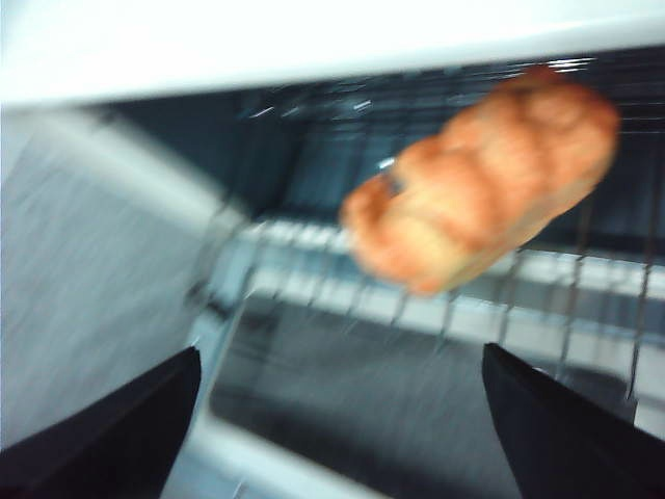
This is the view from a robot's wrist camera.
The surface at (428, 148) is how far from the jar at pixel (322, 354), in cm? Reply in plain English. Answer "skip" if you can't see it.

skip

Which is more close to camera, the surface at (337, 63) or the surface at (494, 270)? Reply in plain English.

Closer: the surface at (337, 63)

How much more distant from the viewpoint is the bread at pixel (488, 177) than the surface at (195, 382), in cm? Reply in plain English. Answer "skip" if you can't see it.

Just about 4.6 cm.

